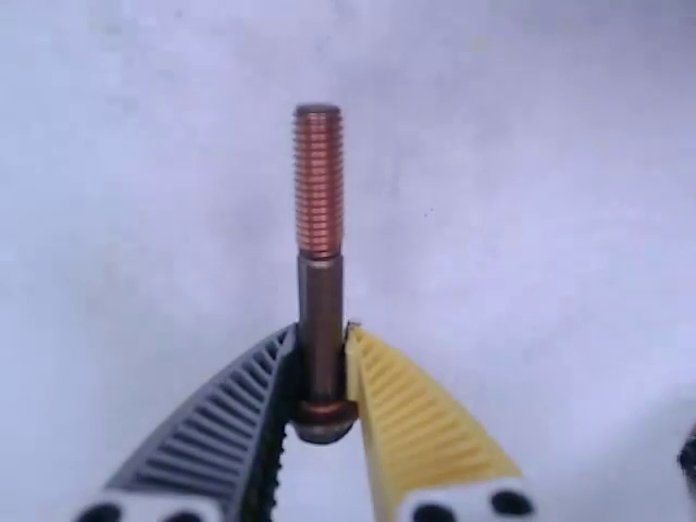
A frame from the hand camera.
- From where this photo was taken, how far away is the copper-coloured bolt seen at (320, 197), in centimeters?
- Depth: 10.9 cm.
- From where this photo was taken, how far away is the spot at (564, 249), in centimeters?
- Depth: 16.5 cm.
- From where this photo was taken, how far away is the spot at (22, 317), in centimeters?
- Depth: 17.3 cm.
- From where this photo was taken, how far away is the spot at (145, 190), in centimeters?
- Depth: 15.6 cm.
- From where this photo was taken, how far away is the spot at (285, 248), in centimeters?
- Depth: 16.4 cm.
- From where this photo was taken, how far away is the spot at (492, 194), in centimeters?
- Depth: 15.8 cm.
